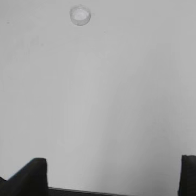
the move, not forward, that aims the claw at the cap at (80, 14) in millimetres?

47 left; 51 up

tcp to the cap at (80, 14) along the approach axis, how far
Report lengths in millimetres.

340

